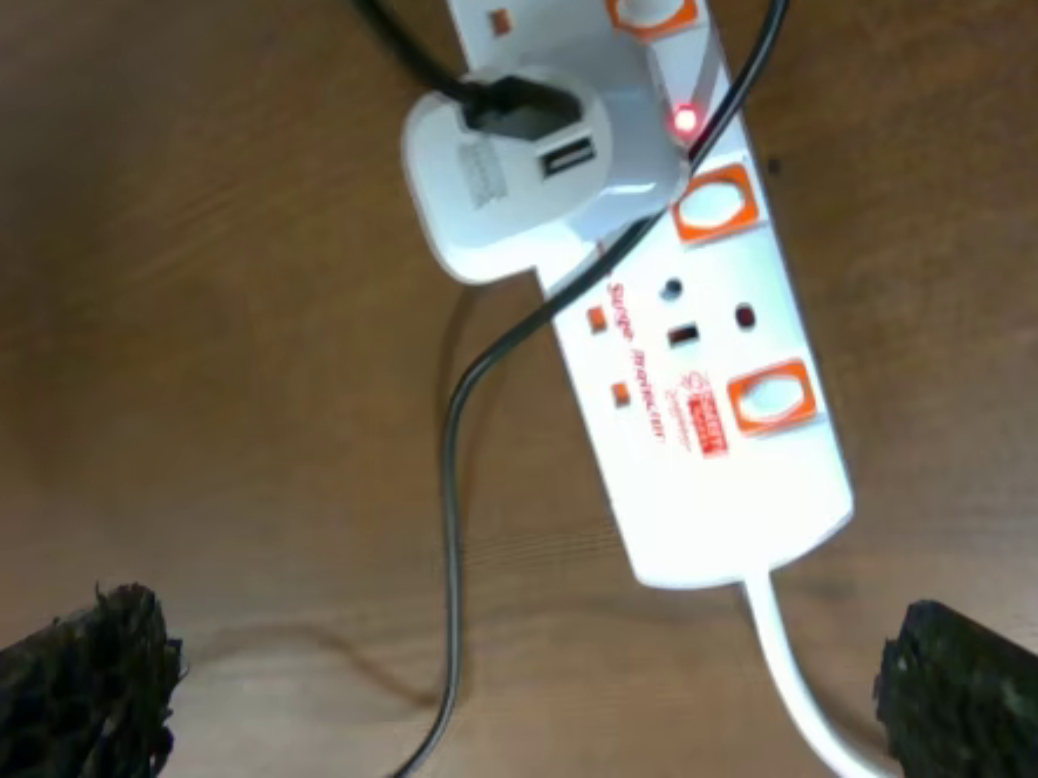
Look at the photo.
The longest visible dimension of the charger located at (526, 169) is 66 mm.
